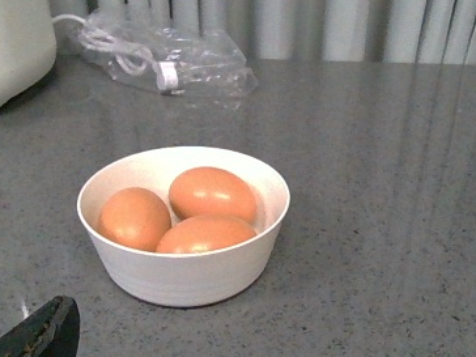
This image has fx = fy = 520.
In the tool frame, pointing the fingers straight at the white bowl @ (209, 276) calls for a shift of 2.3cm to the left and 9.6cm down.
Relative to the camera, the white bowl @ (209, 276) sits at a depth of 26.3cm.
